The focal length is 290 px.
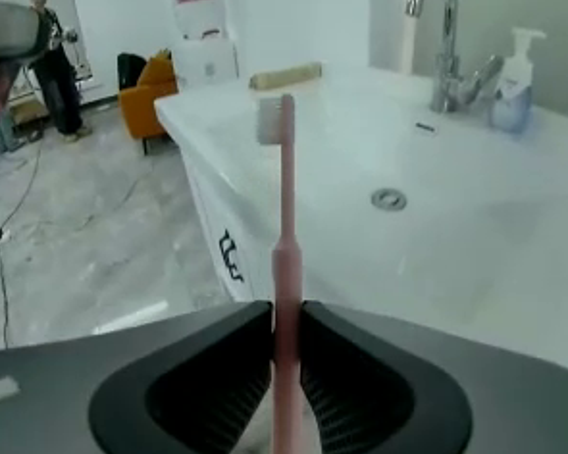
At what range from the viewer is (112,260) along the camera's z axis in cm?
136.7

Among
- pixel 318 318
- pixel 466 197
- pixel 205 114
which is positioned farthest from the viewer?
pixel 205 114

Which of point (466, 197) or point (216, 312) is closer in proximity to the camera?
point (216, 312)

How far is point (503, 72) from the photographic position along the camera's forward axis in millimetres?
353

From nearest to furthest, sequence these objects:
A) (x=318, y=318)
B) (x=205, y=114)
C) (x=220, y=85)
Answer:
(x=318, y=318), (x=205, y=114), (x=220, y=85)

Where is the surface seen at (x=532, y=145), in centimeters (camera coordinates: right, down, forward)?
(40.3, -11.4, 37.0)

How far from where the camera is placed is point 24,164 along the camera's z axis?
2.312m

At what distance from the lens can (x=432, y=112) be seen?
50.0 centimetres

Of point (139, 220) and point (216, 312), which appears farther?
point (139, 220)

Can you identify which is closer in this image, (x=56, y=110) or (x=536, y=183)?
(x=536, y=183)

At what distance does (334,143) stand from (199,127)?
31.2 centimetres

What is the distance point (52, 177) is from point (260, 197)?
102.62 inches

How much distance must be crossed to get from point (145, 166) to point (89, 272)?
106.3 centimetres

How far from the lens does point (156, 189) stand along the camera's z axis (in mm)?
1846

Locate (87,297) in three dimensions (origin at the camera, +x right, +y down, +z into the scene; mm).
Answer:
(-870, 345, 1191)

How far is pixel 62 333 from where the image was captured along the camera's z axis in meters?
1.045

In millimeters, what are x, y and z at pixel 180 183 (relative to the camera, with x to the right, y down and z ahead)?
(-696, -273, 1875)

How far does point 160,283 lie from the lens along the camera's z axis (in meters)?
1.247

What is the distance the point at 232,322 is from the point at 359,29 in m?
0.775

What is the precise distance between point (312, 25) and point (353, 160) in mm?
503

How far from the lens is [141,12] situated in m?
3.073

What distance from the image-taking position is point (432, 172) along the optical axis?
50.1 cm

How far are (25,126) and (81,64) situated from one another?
1.173 metres
